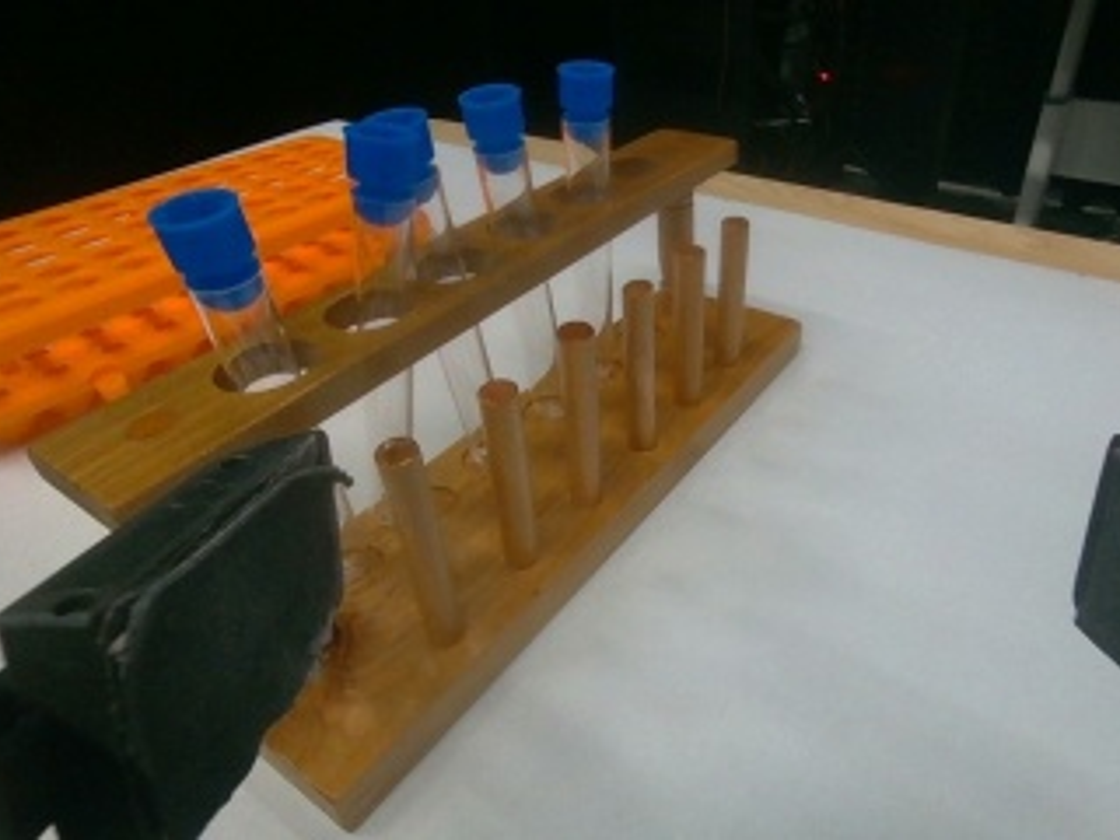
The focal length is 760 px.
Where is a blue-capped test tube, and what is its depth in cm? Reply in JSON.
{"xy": [201, 222], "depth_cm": 13.9}
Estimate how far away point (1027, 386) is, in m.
0.30
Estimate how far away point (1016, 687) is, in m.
0.19
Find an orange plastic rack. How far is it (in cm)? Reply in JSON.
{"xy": [40, 309], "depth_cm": 28.5}
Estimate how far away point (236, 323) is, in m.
0.15
